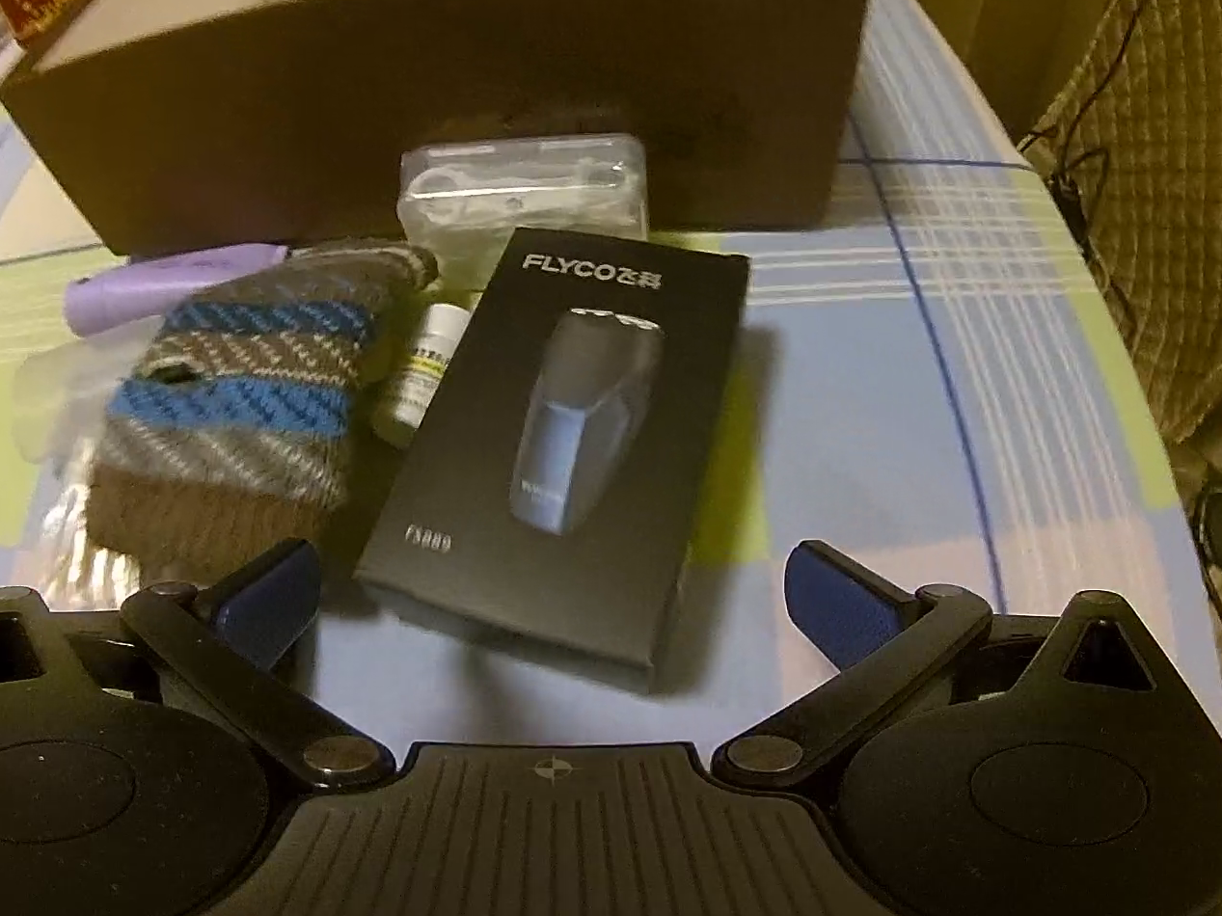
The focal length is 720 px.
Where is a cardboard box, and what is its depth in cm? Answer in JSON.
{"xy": [456, 91], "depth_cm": 23.0}
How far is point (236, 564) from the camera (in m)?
0.18
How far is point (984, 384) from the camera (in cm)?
22.9
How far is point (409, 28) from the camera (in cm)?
20.8
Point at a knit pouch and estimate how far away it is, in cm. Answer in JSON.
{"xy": [245, 409], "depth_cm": 19.8}
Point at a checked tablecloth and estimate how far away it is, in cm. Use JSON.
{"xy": [890, 381], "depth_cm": 23.6}
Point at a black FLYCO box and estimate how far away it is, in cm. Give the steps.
Pixel: (582, 430)
Opposite edges: (435, 397), (704, 473)
Span in the image = √((704 - 435)² + (473 - 397)²) = 280 px
Physical span ≈ 7.7 cm
Depth = focal length · physical span / span in the image = 720 · 7.7 / 280 = 19.8 cm
